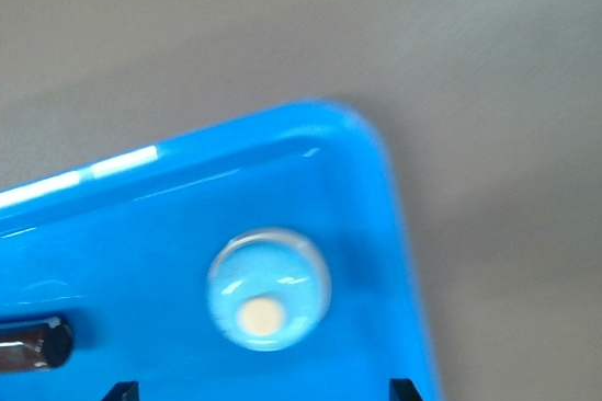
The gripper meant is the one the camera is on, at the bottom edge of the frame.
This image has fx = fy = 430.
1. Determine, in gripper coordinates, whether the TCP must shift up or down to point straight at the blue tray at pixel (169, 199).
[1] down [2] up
2
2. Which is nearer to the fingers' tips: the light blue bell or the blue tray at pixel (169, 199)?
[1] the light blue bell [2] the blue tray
1
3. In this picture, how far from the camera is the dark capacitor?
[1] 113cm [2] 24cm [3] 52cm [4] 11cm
2
